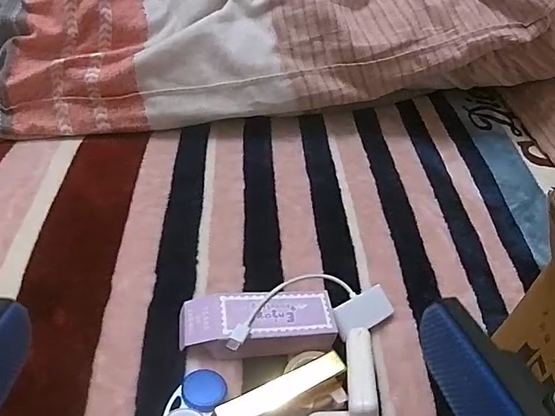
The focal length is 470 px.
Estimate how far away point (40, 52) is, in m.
0.474
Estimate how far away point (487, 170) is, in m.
0.497
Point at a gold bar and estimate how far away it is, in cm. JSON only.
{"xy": [289, 386], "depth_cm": 26.9}
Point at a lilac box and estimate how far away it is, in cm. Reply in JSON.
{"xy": [297, 321], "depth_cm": 30.6}
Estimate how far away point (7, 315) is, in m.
0.097
